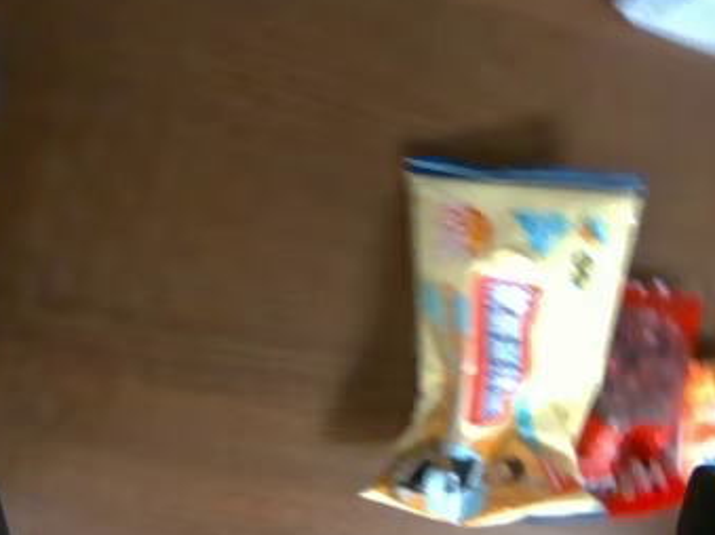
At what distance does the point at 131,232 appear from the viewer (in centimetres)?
41.2

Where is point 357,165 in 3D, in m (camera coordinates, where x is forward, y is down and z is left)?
(0.433, -0.064, 0.000)

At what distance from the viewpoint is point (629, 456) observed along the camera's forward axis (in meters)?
0.433

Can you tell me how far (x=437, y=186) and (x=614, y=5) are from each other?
0.184 metres

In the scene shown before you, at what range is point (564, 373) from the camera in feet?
1.348

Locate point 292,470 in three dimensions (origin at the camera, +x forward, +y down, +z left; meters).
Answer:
(0.428, 0.127, 0.041)

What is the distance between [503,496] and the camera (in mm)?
403

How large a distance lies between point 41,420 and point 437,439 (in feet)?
0.778

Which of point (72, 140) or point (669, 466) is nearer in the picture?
point (72, 140)

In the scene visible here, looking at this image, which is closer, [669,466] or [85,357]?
[85,357]

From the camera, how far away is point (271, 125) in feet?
1.392

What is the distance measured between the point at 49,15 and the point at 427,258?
10.55 inches

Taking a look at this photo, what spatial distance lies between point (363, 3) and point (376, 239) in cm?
14.9

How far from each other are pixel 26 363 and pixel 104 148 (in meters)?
0.137

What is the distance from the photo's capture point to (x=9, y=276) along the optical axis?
0.402 m

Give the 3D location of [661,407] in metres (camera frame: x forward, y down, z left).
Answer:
(0.435, 0.089, -0.193)

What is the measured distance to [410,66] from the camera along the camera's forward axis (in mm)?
437

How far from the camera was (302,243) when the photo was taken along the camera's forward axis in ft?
1.403

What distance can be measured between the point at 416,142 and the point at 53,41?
0.749 feet

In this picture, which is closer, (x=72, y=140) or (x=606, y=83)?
(x=72, y=140)

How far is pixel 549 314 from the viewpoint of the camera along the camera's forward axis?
0.405 metres
